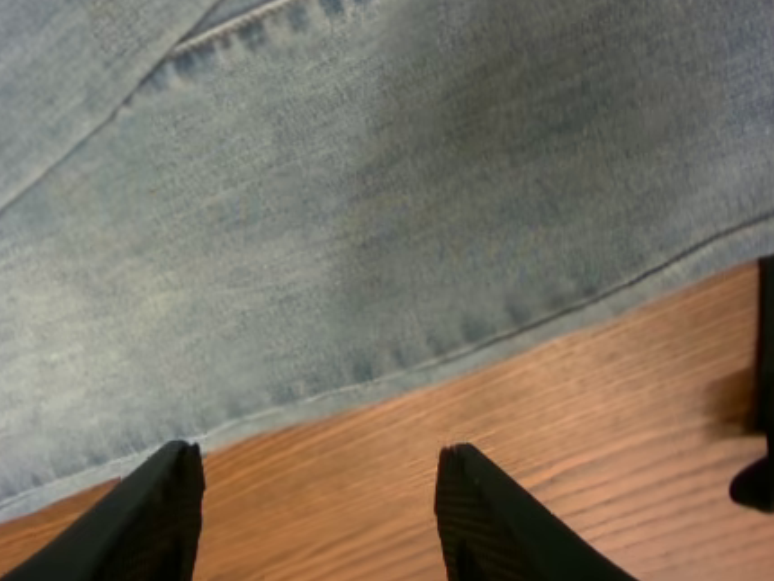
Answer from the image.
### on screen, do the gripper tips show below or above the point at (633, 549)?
The gripper tips appear above the point at (633, 549) in the shot.

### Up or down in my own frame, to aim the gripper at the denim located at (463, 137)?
Move the gripper up.

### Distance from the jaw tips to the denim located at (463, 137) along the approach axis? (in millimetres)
It's 120 millimetres.

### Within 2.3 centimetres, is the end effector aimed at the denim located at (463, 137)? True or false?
False.

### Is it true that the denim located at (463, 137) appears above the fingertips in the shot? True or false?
True.

